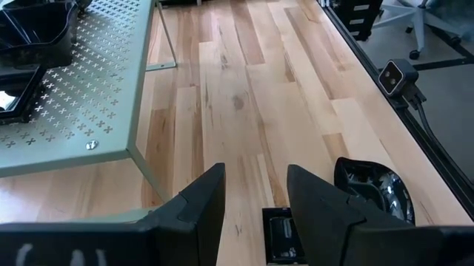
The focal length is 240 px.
The end effector reaches the black plate at [20, 81] with its fingertips after moving 210 mm left, 27 mm up and 123 mm forward.
